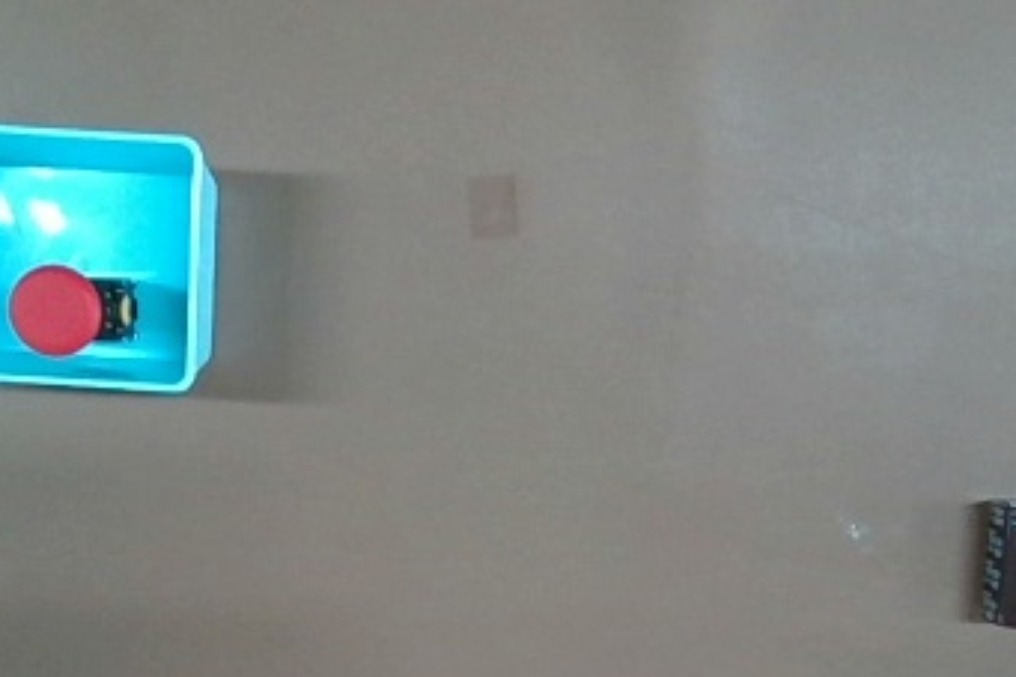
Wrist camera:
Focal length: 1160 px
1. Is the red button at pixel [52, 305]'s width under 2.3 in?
Yes
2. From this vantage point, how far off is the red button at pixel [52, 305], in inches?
Approximately 19.2 in.
